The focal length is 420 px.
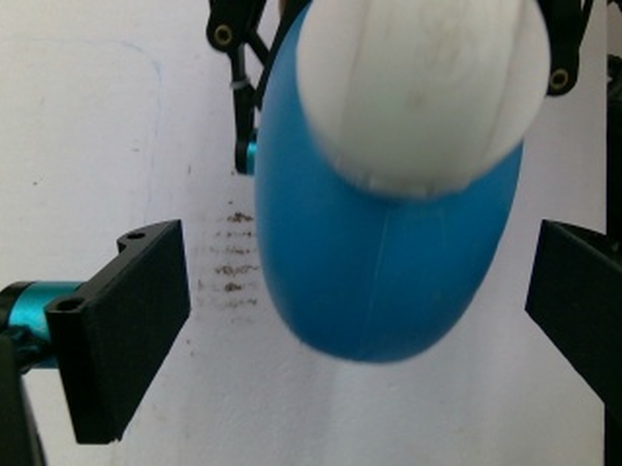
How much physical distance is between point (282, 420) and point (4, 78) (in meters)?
0.298

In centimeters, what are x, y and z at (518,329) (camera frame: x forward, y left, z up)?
(26.5, -13.2, -6.2)

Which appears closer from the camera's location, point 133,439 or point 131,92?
point 133,439

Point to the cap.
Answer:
[424,88]

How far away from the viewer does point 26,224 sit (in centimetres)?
28.3

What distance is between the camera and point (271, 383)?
26.7cm

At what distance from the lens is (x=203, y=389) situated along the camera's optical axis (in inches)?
10.57

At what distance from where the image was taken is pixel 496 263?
0.269 meters

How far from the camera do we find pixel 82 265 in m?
0.279

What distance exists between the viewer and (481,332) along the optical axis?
26.6 cm

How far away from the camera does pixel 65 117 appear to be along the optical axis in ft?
0.949

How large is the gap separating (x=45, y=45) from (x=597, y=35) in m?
0.380

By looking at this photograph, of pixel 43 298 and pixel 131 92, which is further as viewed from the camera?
pixel 131 92

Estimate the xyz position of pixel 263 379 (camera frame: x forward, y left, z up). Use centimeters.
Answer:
(26.8, 3.0, -9.3)

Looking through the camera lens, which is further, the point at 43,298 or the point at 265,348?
the point at 265,348

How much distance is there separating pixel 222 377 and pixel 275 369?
1.33 inches

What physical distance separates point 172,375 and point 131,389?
0.209 m

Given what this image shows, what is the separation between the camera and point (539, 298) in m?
0.102
